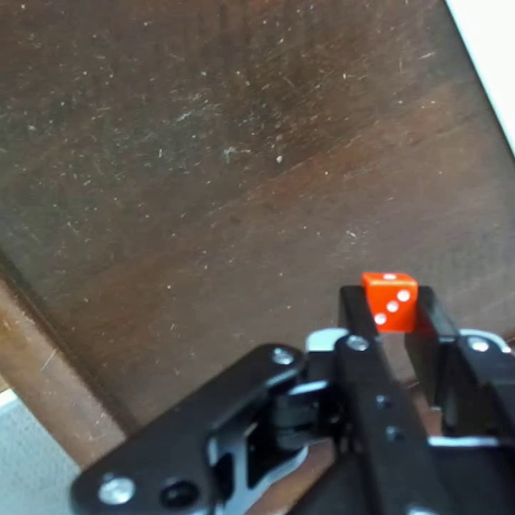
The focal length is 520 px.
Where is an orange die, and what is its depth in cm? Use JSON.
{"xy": [391, 303], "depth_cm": 16.0}
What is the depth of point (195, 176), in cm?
31.9
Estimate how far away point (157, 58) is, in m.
0.29
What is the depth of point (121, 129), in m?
0.31
